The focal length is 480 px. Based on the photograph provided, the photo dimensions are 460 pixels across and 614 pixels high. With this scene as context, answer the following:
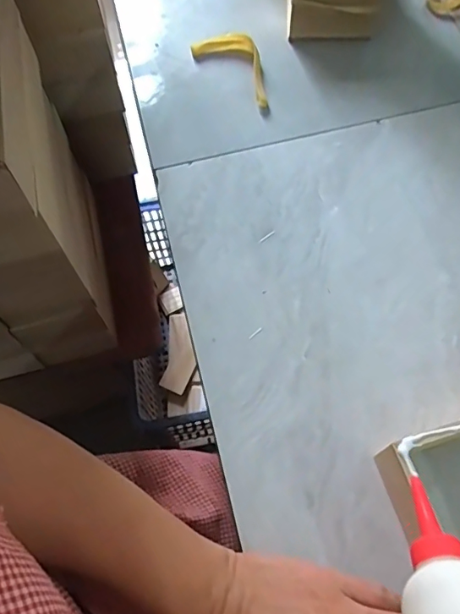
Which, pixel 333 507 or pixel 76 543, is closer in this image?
pixel 76 543

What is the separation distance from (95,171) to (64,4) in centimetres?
25.2

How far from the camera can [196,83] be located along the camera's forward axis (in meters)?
0.561

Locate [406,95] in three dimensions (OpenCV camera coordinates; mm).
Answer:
(206, -248, 562)

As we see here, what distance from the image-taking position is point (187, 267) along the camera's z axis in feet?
1.469

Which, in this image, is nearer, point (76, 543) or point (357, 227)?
point (76, 543)

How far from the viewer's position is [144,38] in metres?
0.745

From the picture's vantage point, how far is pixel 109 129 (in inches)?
28.60

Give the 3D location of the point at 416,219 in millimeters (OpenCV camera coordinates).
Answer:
(181, -85, 466)

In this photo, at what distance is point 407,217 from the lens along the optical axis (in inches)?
18.41

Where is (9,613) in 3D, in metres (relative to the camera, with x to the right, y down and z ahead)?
(-0.078, 0.108, 0.169)

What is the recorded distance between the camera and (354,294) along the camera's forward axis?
0.433 m

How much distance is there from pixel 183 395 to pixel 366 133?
71.1cm

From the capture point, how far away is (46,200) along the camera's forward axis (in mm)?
411

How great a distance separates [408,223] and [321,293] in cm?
11.7

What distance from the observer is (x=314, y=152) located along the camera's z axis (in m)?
0.511

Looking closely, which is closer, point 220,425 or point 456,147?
point 220,425

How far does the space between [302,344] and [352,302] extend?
6.1 centimetres

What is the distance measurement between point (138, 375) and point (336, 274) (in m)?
0.535

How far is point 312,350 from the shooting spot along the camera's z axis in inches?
16.28

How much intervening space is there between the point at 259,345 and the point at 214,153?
8.77 inches

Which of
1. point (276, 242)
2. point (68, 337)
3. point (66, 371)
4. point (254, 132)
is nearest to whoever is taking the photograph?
point (276, 242)

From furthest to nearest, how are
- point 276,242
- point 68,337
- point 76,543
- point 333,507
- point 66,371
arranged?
point 66,371 > point 68,337 > point 276,242 > point 333,507 > point 76,543
